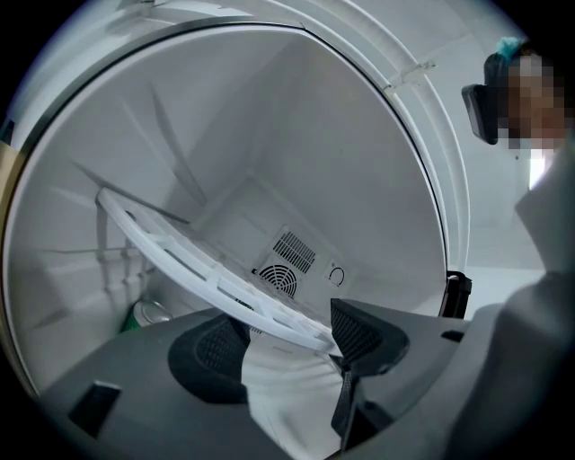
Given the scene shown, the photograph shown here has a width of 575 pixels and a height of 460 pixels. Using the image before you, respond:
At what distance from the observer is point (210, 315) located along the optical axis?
61mm

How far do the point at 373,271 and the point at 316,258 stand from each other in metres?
0.13

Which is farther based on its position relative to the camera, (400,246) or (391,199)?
(400,246)

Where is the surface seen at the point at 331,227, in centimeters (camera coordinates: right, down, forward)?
(7.1, -0.5, 22.5)

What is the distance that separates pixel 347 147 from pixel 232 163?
12.5 cm

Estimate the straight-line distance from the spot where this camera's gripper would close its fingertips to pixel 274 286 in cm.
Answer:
11.9

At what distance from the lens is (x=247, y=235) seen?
216 millimetres

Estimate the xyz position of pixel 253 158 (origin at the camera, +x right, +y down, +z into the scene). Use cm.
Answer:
(-5.2, -10.5, 17.8)

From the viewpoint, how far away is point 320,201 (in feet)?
0.61

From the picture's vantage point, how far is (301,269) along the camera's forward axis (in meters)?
0.25

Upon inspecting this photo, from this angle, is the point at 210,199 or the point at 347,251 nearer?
the point at 210,199

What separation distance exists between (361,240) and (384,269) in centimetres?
8.7

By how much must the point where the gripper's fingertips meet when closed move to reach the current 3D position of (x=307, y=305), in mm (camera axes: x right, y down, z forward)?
(29, 99, 145)

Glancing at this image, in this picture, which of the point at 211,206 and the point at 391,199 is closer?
the point at 391,199

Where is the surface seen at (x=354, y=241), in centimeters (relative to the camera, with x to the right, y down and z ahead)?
(10.9, 1.7, 21.3)

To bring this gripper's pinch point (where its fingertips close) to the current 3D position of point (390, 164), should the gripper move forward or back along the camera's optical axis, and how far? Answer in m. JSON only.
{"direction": "back", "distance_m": 0.020}

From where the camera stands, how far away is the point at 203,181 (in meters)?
0.12

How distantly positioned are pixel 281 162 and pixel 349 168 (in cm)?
8.3

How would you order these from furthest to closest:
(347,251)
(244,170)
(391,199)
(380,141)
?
(347,251) > (244,170) > (391,199) > (380,141)

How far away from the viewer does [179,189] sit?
0.295ft

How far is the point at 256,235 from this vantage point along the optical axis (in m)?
0.22

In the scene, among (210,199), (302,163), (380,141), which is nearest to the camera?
(380,141)

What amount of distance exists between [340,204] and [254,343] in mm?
285

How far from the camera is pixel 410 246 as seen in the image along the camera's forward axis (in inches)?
5.55

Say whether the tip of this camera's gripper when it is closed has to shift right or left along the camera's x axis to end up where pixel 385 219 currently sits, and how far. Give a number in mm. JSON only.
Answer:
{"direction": "right", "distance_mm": 104}

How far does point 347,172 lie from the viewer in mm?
122

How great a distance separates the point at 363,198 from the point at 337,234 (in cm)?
10.2
